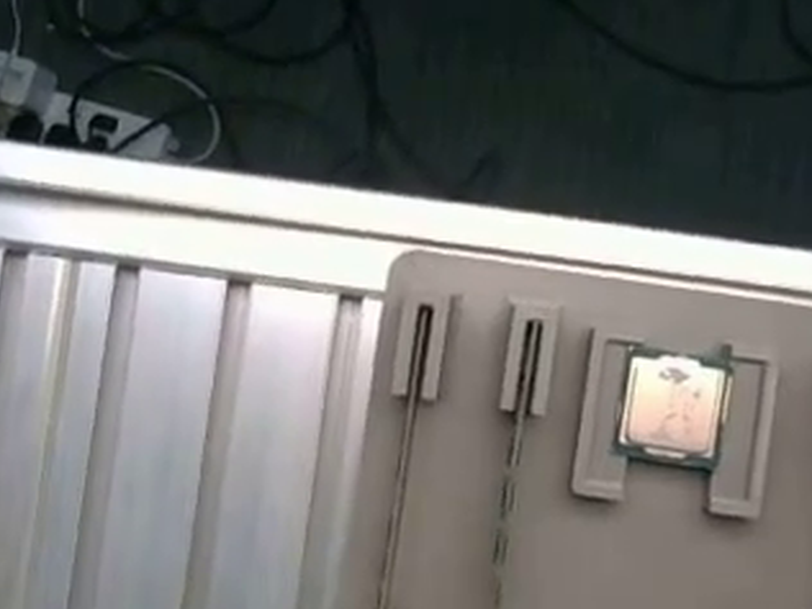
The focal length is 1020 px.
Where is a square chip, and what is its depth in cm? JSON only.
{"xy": [674, 394], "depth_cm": 34.5}
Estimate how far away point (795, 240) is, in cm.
117.8
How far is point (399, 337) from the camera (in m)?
0.331
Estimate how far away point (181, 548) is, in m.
0.355
